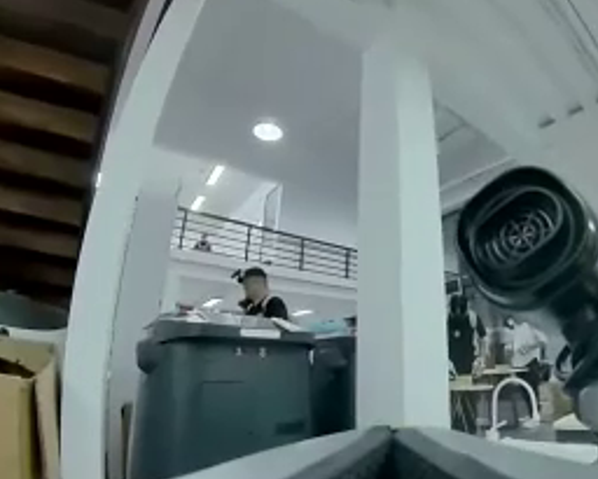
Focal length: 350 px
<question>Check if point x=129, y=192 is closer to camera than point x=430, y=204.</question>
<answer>Yep</answer>
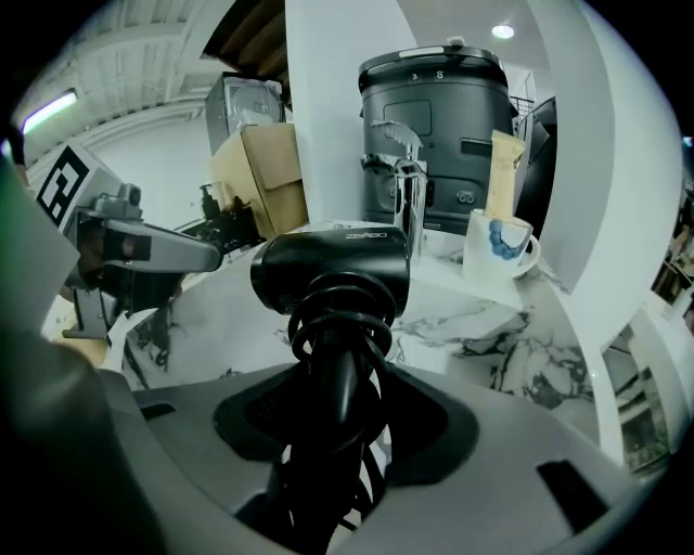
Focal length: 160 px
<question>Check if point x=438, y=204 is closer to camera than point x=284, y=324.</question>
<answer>Nope</answer>
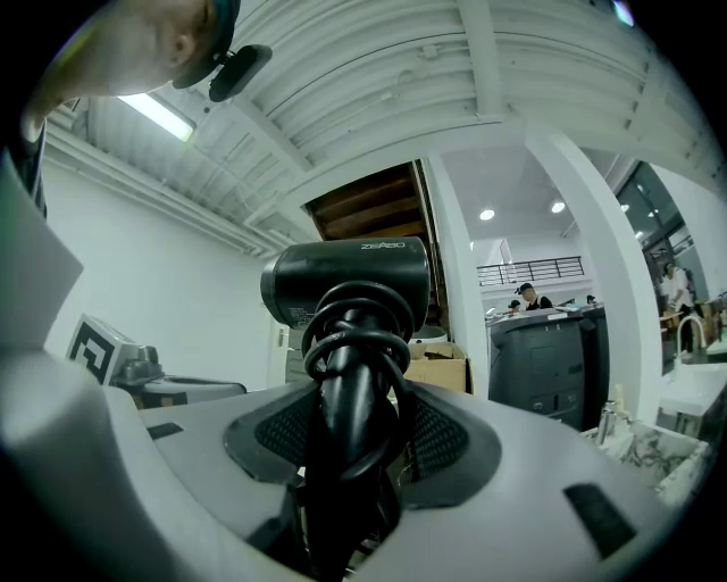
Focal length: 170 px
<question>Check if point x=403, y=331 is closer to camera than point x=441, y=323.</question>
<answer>Yep</answer>
